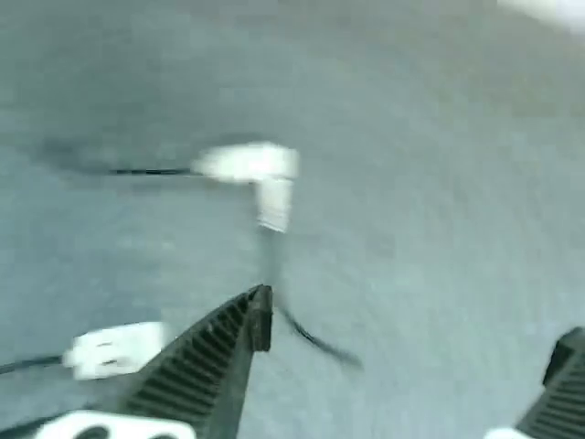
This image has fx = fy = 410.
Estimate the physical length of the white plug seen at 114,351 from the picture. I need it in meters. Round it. Probably 0.07 m.
